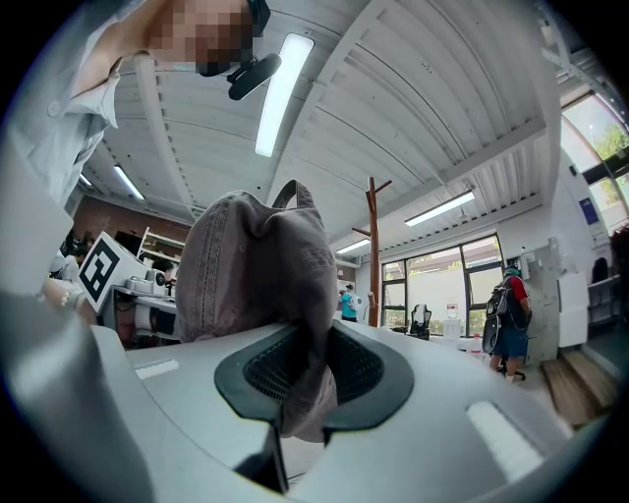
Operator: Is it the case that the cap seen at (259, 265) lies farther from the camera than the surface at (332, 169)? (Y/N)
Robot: N.
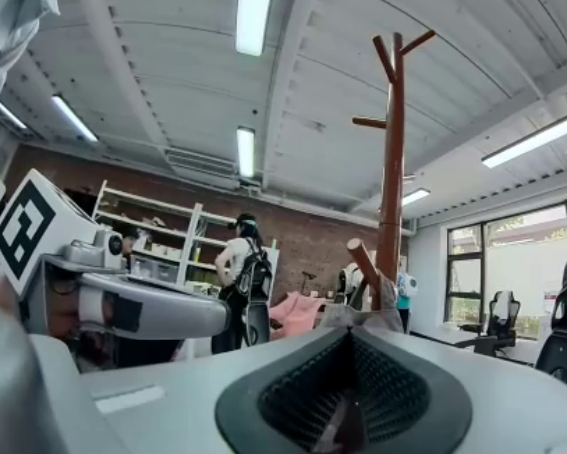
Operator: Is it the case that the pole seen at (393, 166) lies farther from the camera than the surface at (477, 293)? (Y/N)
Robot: N.
